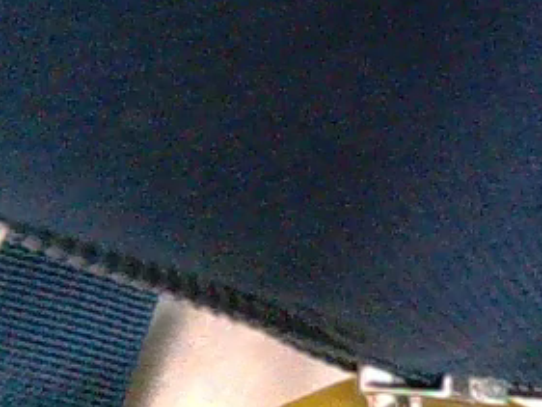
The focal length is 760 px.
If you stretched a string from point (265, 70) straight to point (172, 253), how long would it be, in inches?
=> approx. 0.7 in
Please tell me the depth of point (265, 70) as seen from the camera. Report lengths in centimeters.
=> approx. 6.7 cm
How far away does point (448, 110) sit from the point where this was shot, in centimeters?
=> approx. 6.5 cm
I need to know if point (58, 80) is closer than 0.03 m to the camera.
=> no
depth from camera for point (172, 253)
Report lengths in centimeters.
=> approx. 7.2 cm
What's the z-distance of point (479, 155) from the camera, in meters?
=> approx. 0.065 m
